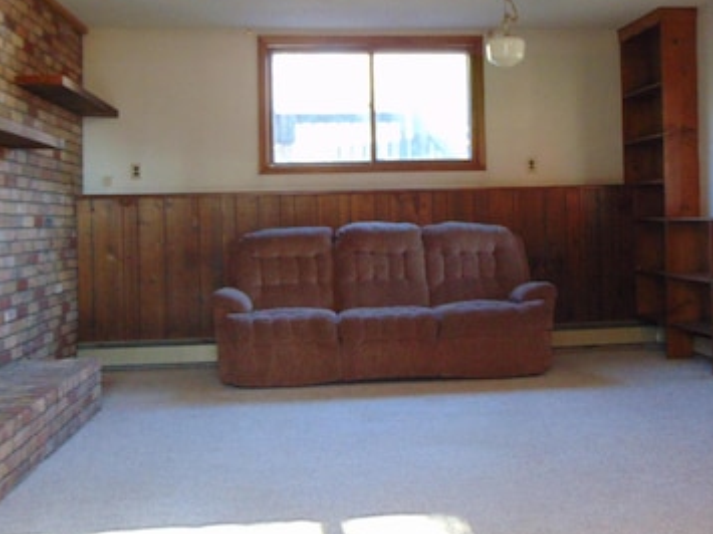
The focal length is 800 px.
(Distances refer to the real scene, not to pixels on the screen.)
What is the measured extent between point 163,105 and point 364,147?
151cm

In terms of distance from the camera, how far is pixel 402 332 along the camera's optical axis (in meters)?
4.96

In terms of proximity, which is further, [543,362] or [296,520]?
[543,362]

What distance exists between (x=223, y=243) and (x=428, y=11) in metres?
2.20

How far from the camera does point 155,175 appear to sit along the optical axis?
235 inches

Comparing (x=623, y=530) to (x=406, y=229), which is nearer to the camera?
(x=623, y=530)

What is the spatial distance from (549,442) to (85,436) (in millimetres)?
2146

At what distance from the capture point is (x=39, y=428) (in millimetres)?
3517

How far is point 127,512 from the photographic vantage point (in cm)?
289

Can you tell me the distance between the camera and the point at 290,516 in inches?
110

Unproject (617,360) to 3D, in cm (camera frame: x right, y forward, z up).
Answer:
(179, 544, -63)

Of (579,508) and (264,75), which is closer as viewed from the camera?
(579,508)

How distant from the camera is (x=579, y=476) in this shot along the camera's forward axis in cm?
307

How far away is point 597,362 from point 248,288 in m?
2.39

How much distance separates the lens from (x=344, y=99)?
6015 mm

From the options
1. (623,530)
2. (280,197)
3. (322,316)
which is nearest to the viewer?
(623,530)

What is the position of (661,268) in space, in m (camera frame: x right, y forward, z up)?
(2.24, 5.75, -0.01)

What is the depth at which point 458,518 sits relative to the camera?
2.70 meters

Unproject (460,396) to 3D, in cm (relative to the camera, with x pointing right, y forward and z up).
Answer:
(59, 455, -72)

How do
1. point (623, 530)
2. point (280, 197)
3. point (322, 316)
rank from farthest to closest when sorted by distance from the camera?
point (280, 197), point (322, 316), point (623, 530)

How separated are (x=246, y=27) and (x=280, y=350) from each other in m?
2.47

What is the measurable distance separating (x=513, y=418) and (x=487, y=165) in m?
2.57

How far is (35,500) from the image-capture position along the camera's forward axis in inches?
120
